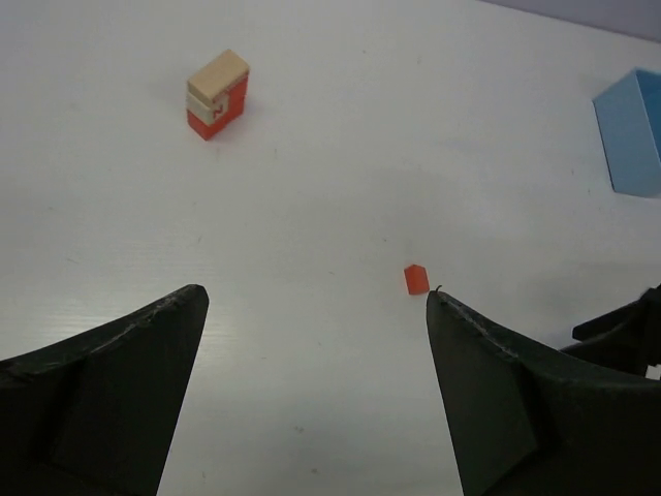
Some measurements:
From the camera's point of view, which is nearer: the plain red-orange block at (414, 273) or the tan block at (223, 71)? Reply in plain English.

Looks like the tan block.

How wide do my fingers need to spread to hold the tan block at (223, 71)? Reply in plain English.

Something like 2.9 cm.

Please give distance of the plain red-orange block at (414, 273) from the tan block at (223, 71). Reply in plain English.

Roughly 28.9 cm.

